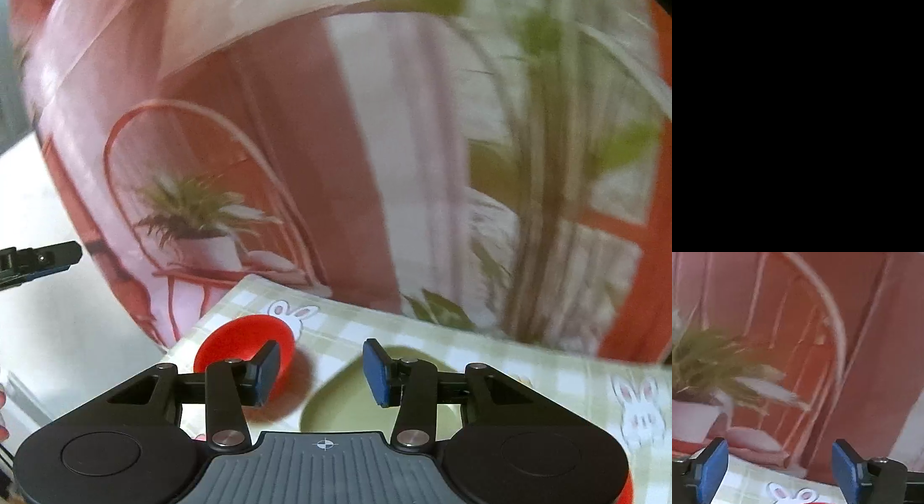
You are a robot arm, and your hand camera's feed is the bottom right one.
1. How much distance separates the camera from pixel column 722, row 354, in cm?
37.2 centimeters
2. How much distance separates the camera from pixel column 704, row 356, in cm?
37.4 centimeters
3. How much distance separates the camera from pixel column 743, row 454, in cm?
47.7 centimeters
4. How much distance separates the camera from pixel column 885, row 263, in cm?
30.6 centimeters
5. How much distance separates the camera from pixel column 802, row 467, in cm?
49.1 centimeters
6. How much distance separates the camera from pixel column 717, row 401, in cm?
41.6 centimeters
